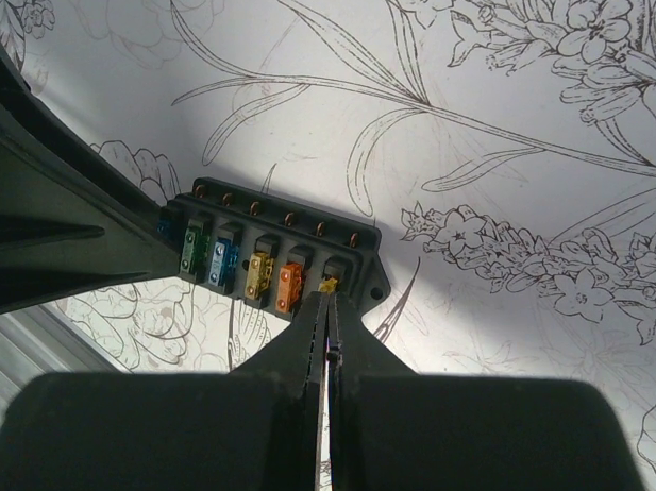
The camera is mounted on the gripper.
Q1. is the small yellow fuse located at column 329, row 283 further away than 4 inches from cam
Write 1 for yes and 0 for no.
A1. 1

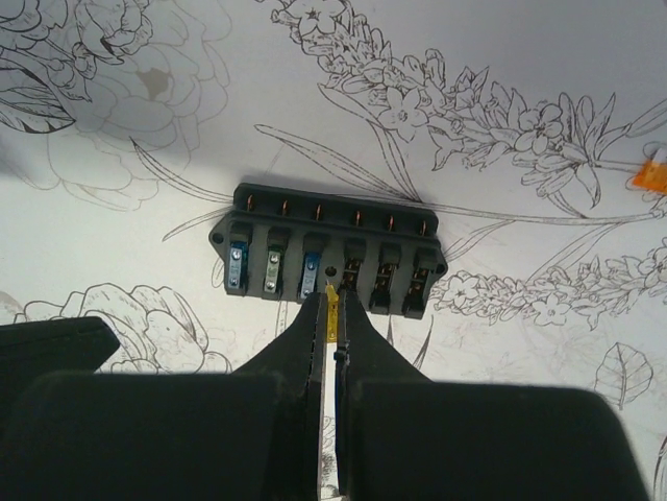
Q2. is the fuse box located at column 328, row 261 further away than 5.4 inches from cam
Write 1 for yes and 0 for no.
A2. 1

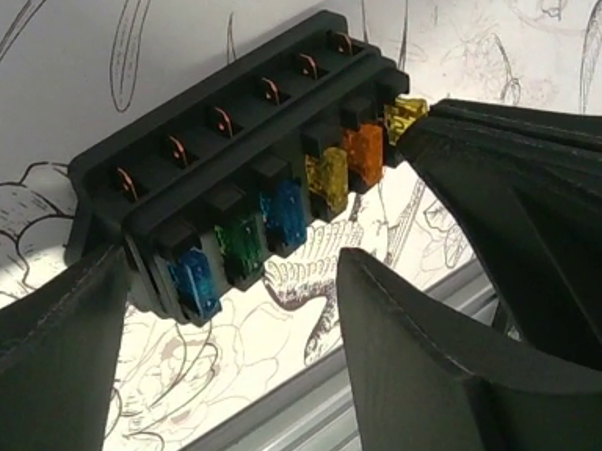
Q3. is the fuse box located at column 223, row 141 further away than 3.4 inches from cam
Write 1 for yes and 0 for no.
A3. 1

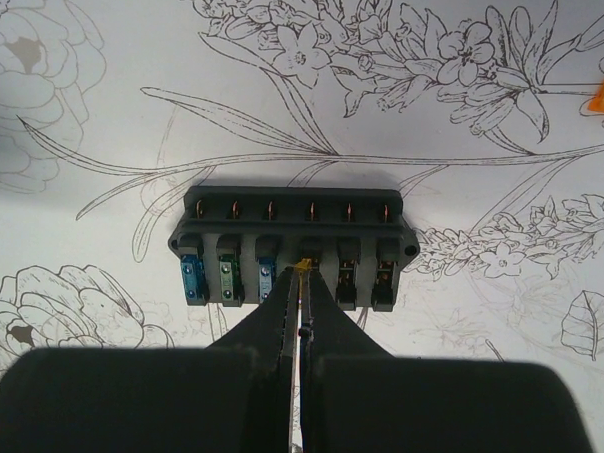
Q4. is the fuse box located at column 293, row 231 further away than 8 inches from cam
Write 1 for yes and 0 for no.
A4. 0

